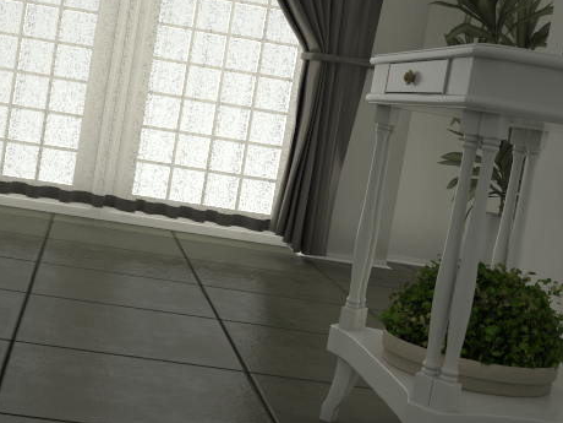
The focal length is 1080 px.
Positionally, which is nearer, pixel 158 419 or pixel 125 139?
pixel 158 419

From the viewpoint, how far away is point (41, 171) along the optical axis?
487cm

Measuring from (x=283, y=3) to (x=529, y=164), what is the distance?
8.58 ft

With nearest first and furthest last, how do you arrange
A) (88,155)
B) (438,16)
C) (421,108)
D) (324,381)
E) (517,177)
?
(421,108)
(517,177)
(324,381)
(88,155)
(438,16)

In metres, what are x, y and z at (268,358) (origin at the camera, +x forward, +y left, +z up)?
(2.90, 0.04, -0.39)

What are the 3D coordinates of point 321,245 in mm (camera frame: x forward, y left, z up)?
(5014, -181, -158)

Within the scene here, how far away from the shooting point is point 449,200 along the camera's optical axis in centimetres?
563

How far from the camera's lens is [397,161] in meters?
5.25

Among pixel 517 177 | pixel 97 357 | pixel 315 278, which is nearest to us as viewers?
pixel 517 177

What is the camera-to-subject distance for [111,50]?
495cm

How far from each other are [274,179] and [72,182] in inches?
37.3

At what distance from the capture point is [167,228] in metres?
5.34

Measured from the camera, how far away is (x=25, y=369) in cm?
236

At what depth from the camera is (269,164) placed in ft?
16.5

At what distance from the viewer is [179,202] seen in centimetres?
499

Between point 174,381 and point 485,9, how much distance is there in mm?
2827

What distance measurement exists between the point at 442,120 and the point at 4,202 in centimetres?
224

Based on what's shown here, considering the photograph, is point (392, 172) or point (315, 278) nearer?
point (315, 278)

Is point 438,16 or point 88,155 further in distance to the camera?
point 438,16

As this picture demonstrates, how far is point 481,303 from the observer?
200 centimetres

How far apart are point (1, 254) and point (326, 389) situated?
5.25 feet

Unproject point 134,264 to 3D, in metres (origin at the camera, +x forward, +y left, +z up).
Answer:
(4.09, 0.56, -0.20)

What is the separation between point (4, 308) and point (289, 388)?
0.86 m
